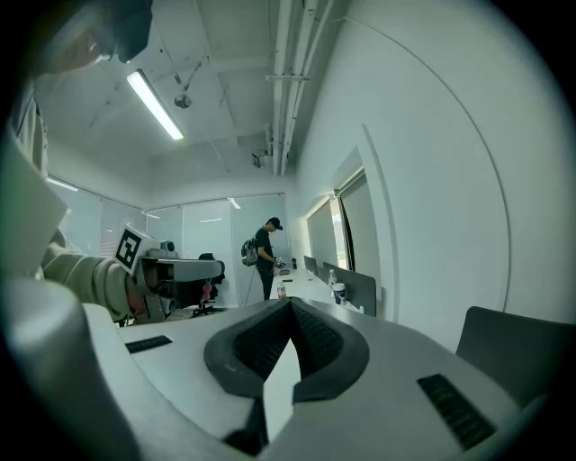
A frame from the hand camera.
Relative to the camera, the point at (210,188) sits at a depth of 2.7 meters.
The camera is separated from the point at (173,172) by 2.6 meters.
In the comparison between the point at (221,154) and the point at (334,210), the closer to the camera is the point at (334,210).
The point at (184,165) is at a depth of 2.6 meters.
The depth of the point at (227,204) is 2.7 meters.
